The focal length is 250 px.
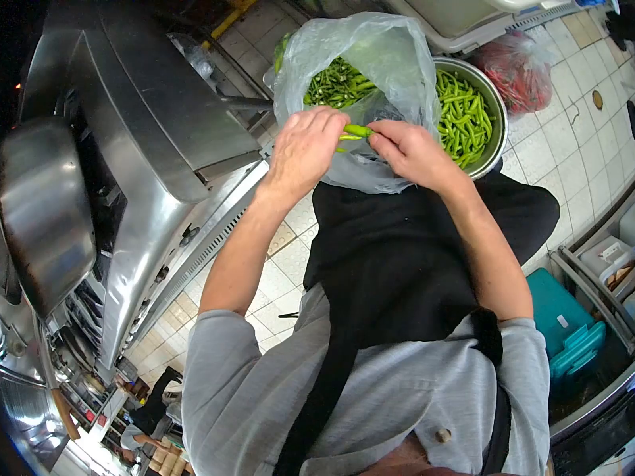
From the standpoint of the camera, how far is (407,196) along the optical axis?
0.388 metres

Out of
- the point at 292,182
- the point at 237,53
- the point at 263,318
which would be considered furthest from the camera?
the point at 263,318

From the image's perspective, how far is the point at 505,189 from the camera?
501 millimetres

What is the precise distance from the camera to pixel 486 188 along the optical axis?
1.933ft

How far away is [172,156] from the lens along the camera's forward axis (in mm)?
235

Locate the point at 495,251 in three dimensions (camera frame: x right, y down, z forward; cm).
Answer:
(22.5, 1.8, 25.1)

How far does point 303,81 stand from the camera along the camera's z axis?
0.334 meters

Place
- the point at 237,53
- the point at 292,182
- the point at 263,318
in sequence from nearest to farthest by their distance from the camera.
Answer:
the point at 292,182 → the point at 237,53 → the point at 263,318

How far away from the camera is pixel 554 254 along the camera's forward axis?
2.850 ft

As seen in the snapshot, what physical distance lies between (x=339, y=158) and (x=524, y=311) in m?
0.375

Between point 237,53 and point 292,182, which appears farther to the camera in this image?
point 237,53

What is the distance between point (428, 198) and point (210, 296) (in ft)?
1.241

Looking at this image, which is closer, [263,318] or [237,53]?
[237,53]

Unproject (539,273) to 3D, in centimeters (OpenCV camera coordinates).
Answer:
(126.0, 20.7, 95.3)

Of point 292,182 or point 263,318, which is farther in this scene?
point 263,318

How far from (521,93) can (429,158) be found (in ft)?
2.275

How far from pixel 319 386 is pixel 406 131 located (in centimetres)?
30.6

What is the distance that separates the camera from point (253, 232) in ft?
1.077

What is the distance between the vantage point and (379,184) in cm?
35.8

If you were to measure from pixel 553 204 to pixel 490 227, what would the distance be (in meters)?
0.353

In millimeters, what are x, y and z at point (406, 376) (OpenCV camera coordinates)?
(75, 122, 178)

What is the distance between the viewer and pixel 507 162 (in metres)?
0.784

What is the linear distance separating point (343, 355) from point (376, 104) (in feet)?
1.363
